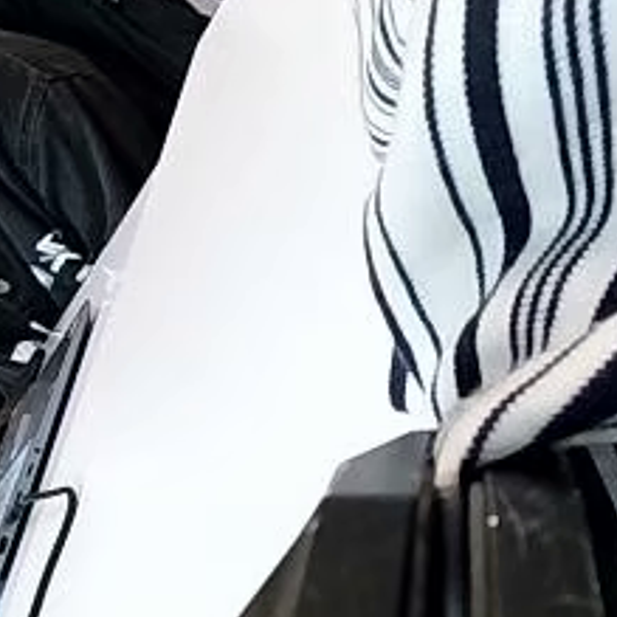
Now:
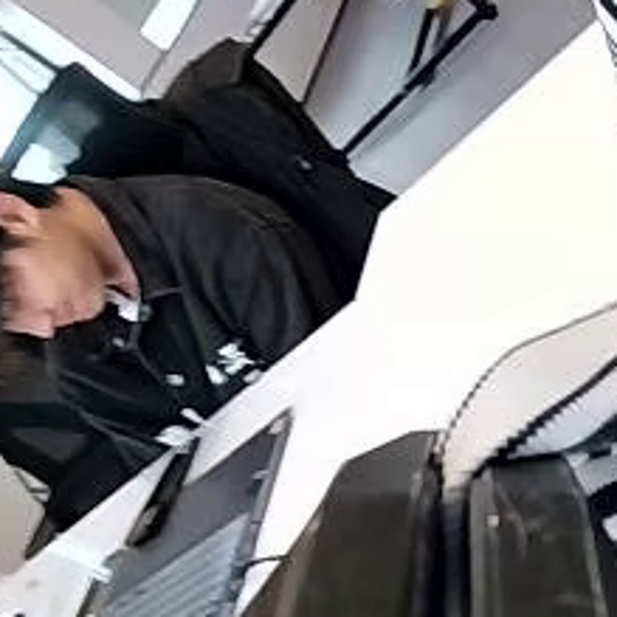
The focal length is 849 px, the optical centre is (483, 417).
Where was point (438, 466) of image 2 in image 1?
on the gripper
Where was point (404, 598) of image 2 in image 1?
on the gripper
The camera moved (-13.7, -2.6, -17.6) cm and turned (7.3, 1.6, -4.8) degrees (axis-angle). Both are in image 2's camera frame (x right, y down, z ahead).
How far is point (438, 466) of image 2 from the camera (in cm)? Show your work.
In image 1: it moves with the camera, so can't triangulate
Depth by eye ~ 8.6 cm
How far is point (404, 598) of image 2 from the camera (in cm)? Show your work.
In image 1: it moves with the camera, so can't triangulate
Depth by eye ~ 6.7 cm
